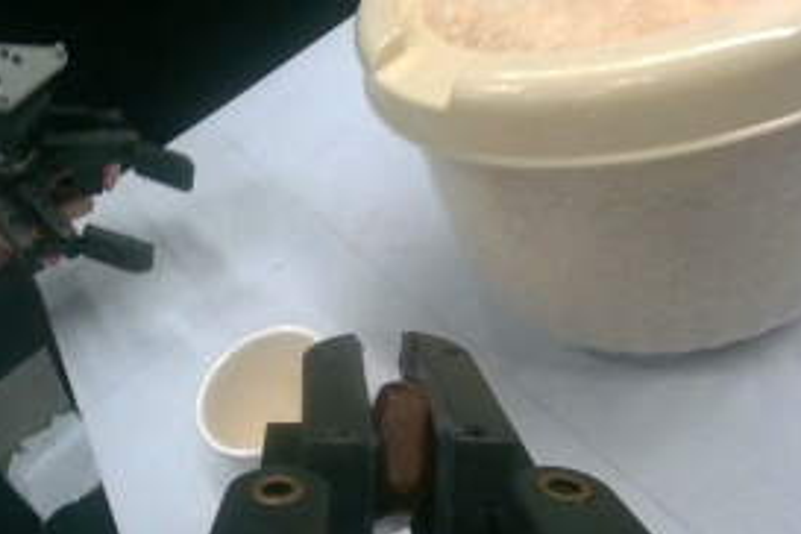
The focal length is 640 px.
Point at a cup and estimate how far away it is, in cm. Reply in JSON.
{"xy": [250, 391], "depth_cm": 28.8}
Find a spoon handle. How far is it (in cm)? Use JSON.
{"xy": [400, 435], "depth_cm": 8.9}
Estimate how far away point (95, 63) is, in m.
1.099
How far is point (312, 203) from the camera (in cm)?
44.4
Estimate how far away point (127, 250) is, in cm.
36.1
